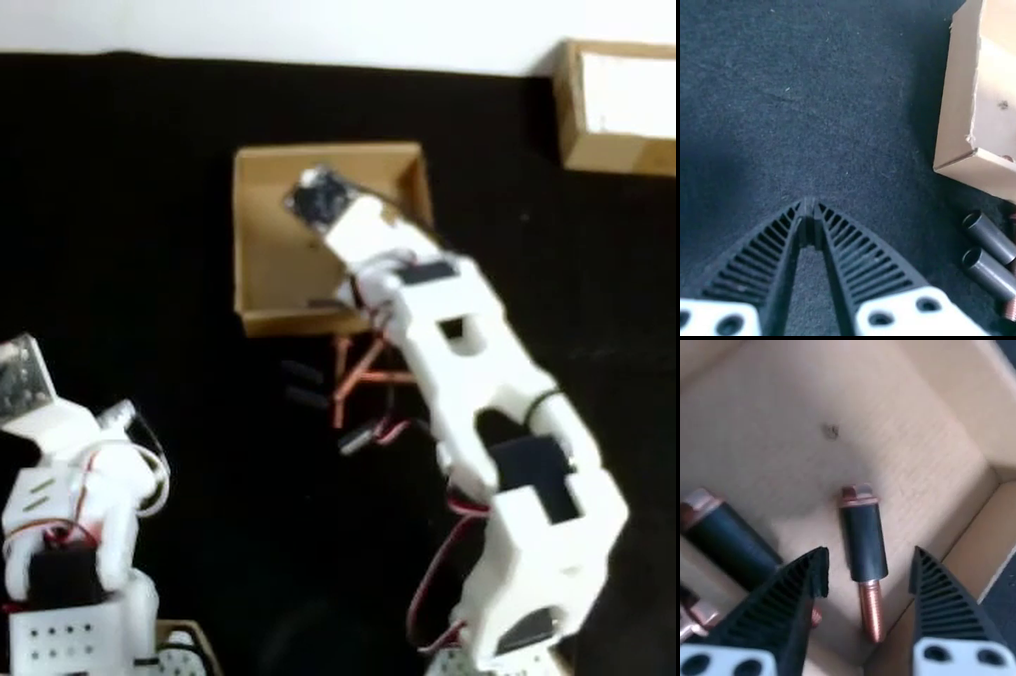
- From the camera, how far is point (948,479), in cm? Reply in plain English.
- Roughly 19.9 cm.
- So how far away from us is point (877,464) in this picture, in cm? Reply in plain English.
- Estimated at 18.1 cm.
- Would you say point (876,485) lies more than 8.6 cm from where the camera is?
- Yes.
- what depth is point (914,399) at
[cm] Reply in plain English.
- It's roughly 19.1 cm from the lens.
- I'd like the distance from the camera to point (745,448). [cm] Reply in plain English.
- Close to 15.6 cm.
